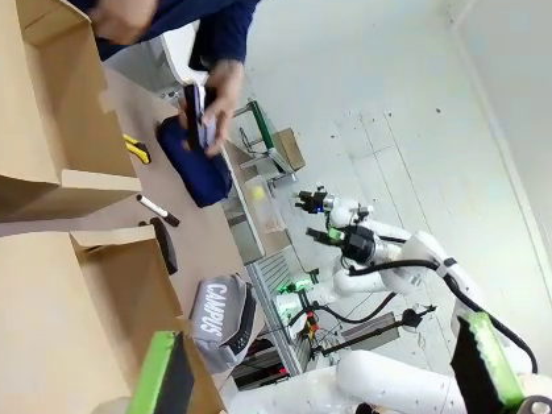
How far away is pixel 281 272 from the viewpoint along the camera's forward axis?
2415 mm

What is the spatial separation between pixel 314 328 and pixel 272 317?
2.500 ft

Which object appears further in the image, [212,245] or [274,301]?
[274,301]

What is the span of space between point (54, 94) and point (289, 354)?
1.750m

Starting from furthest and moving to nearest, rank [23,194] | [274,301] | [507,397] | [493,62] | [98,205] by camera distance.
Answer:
[493,62]
[274,301]
[98,205]
[23,194]
[507,397]

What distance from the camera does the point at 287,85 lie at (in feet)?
11.523

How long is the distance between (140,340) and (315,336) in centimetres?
233.2

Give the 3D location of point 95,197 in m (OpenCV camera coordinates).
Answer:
(-0.185, -0.010, 0.467)

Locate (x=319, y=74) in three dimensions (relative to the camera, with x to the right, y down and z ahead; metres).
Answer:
(0.322, -0.998, 3.498)

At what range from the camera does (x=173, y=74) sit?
1412 mm

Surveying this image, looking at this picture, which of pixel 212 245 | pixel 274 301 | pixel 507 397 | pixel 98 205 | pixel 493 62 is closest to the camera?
pixel 507 397

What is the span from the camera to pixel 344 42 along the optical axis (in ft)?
11.453

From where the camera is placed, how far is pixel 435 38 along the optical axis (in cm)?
345.4

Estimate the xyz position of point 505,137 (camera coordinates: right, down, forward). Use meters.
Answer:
(1.724, -0.526, 3.296)

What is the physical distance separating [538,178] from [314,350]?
199.0 cm

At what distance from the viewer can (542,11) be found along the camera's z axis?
7.583 ft

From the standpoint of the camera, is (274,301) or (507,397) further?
(274,301)

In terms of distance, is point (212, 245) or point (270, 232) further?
point (270, 232)

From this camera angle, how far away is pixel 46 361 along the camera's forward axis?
0.882 feet

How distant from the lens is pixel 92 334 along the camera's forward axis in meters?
0.332

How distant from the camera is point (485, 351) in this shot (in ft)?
0.366

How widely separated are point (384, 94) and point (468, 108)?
673 mm

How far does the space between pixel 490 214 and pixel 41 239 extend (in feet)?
11.627
